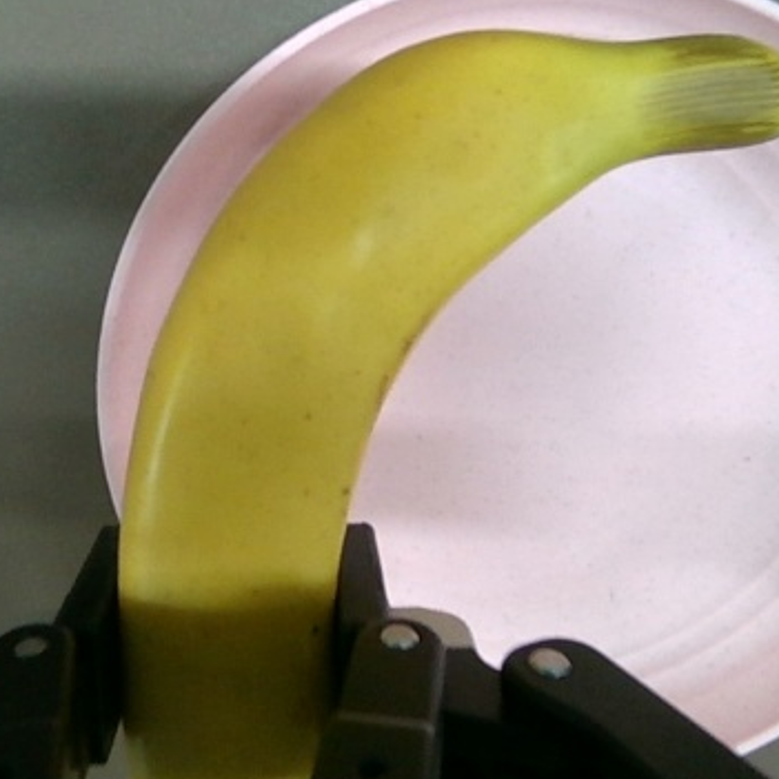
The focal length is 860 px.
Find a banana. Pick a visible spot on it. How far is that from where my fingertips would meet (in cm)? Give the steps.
Where the fingertips would meet: at (237, 578), depth ≈ 16.4 cm
Banana: at (462, 134), depth ≈ 11.4 cm
Forward = object depth - fingertip depth = 11.4 - 16.4 = -5.0 cm
Right of the fingertips ≈ 3.3 cm
Down from the fingertips ≈ -7.7 cm
Straight-line distance = √(forward² + right² + down²) = √((-5.0)² + 3.3² + (-7.7)²) = 9.8 cm
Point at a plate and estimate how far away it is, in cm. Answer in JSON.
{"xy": [684, 440], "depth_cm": 19.9}
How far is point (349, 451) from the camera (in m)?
0.12
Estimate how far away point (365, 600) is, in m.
0.13
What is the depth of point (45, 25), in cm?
20.0
